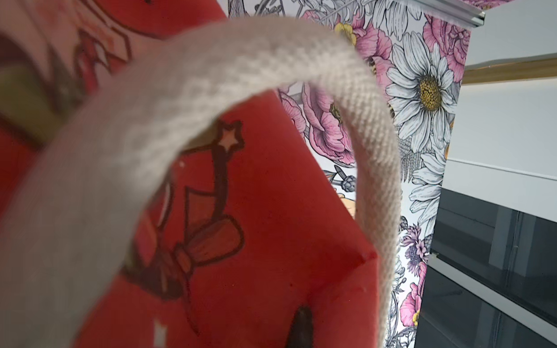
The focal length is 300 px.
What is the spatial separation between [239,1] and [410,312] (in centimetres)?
92.1

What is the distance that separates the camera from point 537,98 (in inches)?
59.95

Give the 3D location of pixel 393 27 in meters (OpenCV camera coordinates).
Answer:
(0.286, -0.341, 0.699)

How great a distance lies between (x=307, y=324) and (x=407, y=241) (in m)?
0.861

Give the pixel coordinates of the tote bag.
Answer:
(269, 196)

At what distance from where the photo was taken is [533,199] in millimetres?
1564

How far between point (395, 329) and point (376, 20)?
82.1 centimetres

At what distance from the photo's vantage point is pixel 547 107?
1472 mm

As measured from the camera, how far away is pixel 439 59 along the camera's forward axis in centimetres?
76.2

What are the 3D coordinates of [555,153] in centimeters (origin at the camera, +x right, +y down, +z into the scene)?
(149.3, -10.5, 143.7)

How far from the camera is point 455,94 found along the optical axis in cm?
80.2

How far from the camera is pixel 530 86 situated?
5.097ft

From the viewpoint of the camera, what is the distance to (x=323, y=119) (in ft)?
2.264

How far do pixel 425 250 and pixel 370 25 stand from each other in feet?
2.065

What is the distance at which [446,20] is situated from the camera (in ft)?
2.433
